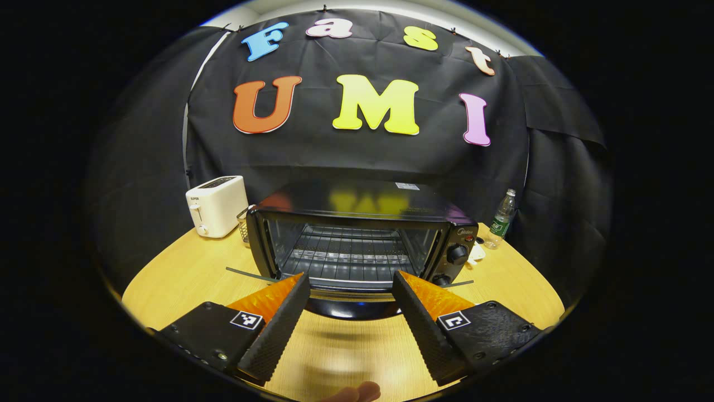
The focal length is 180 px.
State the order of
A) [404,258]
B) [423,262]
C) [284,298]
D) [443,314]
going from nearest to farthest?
[443,314] < [284,298] < [423,262] < [404,258]

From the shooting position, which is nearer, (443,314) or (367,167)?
(443,314)

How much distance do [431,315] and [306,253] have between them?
29.7cm

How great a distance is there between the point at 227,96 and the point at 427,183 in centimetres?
94.0

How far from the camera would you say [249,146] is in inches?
22.00

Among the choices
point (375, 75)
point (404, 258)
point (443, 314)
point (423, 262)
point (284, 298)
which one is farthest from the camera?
point (375, 75)

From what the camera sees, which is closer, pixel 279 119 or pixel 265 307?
pixel 265 307

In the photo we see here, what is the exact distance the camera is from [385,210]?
223mm

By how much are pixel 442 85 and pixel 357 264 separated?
0.805 meters

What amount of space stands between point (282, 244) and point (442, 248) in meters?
0.255

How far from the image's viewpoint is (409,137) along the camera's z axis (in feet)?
1.910

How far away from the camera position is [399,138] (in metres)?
0.583

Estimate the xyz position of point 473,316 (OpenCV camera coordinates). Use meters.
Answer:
(0.059, 0.063, 0.056)

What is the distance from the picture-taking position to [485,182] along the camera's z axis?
2.135 ft

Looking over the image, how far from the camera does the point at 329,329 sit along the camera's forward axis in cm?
21.0

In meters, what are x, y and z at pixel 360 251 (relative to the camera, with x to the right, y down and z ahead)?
(0.012, 0.107, 0.353)

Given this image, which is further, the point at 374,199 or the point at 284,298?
the point at 374,199

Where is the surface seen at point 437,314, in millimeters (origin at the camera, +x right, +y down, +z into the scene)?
(46, 68, 73)

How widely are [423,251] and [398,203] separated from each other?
0.096m

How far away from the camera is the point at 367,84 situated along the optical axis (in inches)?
20.06

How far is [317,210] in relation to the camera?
209mm

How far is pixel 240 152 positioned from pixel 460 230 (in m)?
0.736

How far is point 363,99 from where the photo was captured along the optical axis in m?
0.530
